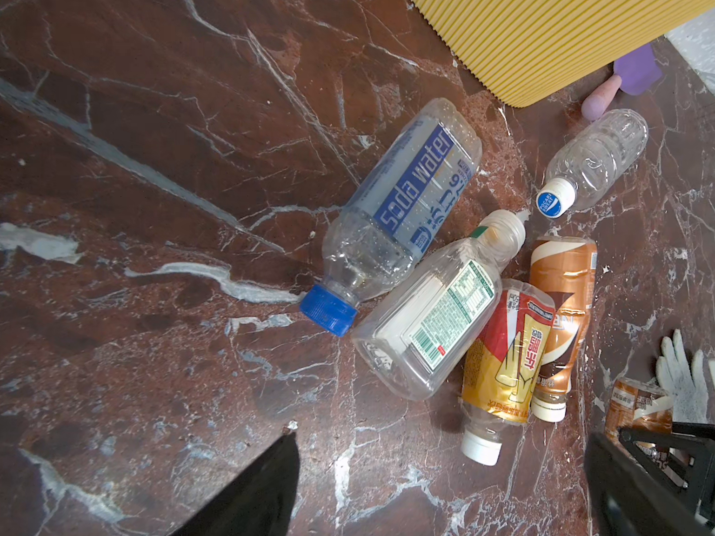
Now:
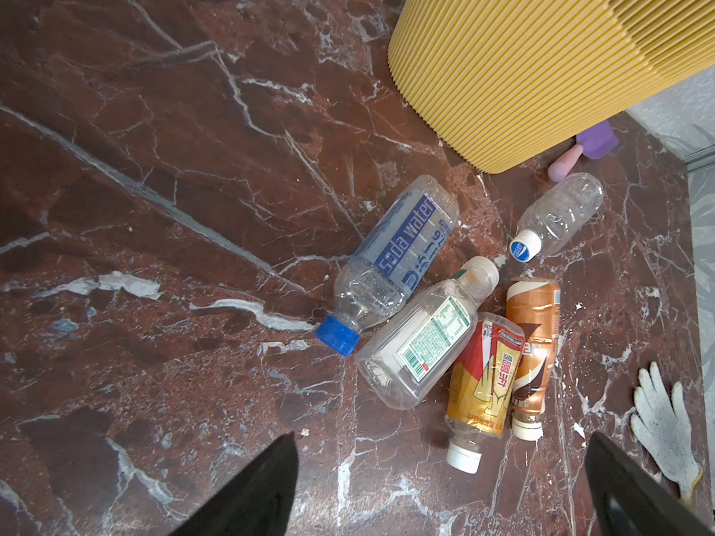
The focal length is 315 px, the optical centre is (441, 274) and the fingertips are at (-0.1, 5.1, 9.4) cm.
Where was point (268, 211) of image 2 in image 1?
[228, 143]
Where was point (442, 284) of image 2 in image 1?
[458, 245]
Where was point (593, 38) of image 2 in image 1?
out of view
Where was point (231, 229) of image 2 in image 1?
[177, 167]
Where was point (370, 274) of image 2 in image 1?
[369, 231]
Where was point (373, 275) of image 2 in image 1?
[373, 232]
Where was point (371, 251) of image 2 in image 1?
[370, 200]
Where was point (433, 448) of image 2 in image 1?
[445, 434]
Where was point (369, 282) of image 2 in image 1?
[367, 241]
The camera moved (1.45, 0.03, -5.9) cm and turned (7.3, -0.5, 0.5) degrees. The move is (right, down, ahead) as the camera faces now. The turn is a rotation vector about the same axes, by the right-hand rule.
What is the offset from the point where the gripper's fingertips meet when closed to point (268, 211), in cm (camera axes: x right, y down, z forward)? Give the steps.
Match in image 1: (228, 143)
Lens distortion: small
With the camera's turn undone = (228, 143) rotated by (-7.3, 0.5, -0.5) degrees = (240, 190)
Shift in x = 240 - 268 = -28 px
Pixels from centre = 240 - 441 = -201 px
Depth = (focal length * move right - pixels from centre * move ahead) / shift = (315 * 1.45 - (-201) * (-5.9)) / (-28) = (456.75 - 1185.9) / (-28) = -729.15 / (-28) = 26.0 cm
Right of the camera ~ -14.4 cm
Down from the camera ~ -4.9 cm
From the fingertips = (right, down, depth) - fingertips = (-14.4, -4.9, 26.0) - (-0.1, 5.1, 9.4) = (-14.3, -10.0, 16.6) cm
Between the fingers? no
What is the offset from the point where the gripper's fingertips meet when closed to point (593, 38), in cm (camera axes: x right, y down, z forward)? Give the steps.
Match in image 1: out of view, so can't triangulate
Estimated depth ~ 21.6 cm
Right of the camera ~ 10.5 cm
Down from the camera ~ -15.2 cm
From the fingertips = (right, down, depth) - fingertips = (10.5, -15.2, 21.6) - (-0.1, 5.1, 9.4) = (10.6, -20.3, 12.2) cm
Between the fingers? no
